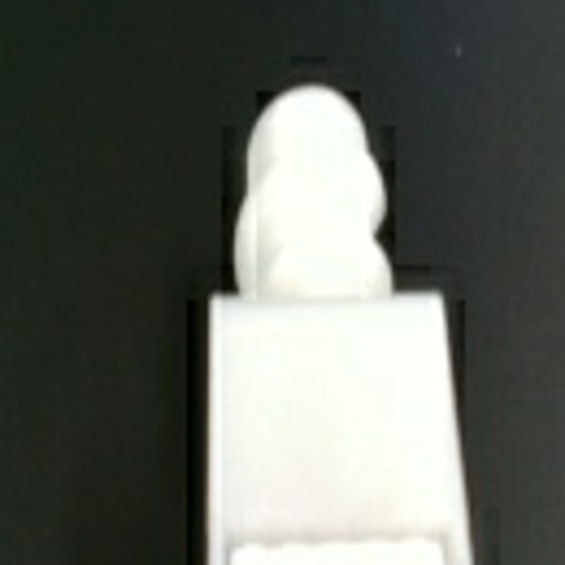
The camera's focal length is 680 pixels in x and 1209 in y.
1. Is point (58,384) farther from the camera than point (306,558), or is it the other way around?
Point (58,384).
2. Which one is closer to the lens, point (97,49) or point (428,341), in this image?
Point (428,341).
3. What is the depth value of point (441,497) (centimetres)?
7.1 cm.
